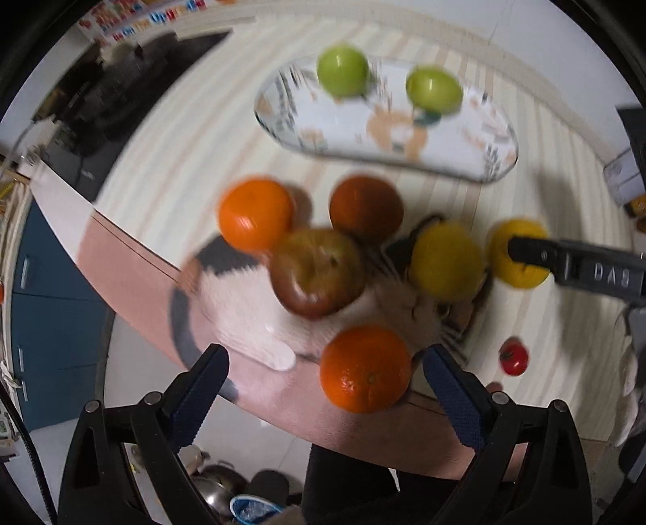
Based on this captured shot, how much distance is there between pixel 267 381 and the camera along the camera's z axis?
0.636ft

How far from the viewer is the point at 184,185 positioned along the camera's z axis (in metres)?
0.225

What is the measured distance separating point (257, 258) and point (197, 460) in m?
1.275

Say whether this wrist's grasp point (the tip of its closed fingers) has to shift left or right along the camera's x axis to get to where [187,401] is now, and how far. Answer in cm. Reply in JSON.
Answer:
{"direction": "left", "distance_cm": 4.6}

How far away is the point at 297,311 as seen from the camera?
0.152m

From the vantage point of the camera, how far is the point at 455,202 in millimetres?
203

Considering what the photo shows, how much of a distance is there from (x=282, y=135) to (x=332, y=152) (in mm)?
51

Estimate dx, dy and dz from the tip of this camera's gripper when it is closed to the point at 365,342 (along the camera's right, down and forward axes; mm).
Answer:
(26, 8, 21)

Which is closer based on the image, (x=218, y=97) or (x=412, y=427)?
(x=412, y=427)

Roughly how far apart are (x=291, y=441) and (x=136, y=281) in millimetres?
1021

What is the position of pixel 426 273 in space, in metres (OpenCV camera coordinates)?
(0.068, -0.001, 0.156)

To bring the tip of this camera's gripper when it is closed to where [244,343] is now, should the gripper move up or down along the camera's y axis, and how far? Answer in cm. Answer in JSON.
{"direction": "down", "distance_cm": 2.4}

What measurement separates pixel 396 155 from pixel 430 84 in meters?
0.087

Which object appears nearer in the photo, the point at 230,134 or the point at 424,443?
the point at 424,443

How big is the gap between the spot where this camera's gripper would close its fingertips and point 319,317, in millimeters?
25

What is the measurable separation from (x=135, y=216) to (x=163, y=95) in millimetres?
220

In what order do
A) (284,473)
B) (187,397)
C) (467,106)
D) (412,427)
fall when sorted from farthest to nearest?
(284,473) → (467,106) → (412,427) → (187,397)

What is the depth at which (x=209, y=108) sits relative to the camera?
9.40 inches

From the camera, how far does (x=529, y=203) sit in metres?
0.198

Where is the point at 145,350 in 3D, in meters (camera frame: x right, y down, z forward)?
(-0.937, 0.399, 1.006)

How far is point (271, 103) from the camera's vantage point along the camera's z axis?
0.683 ft

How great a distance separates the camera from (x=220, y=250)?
21.1cm

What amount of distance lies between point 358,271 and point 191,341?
16.7 cm

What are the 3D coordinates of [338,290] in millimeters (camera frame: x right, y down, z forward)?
(8, 10, 148)

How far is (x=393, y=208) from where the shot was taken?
0.163 m

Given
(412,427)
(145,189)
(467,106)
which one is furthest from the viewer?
(145,189)

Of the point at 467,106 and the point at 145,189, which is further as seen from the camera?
the point at 145,189
